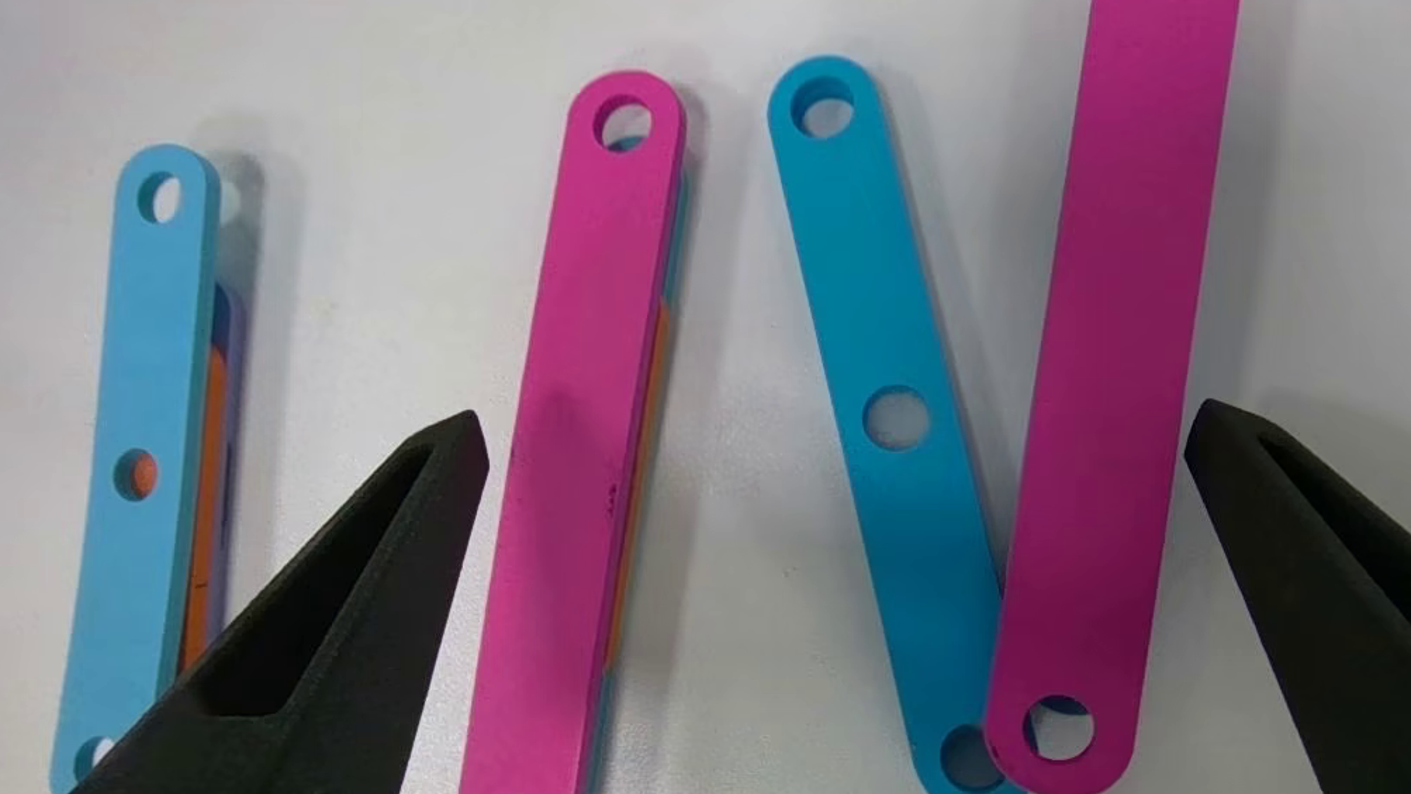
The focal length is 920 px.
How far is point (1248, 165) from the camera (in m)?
0.136
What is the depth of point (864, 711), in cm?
14.0
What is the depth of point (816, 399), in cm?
14.6
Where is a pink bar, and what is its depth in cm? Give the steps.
Location: (1100, 459)
Endpoints: (1040, 361), (1185, 383)
Span in pixels = √((1185 − 1040)² + (383 − 361)²) = 147 px
Actual span ≈ 1.9 cm
Distance from the camera = focal length × actual span ÷ span in pixels = 920 × 1.9 ÷ 147 = 11.9 cm
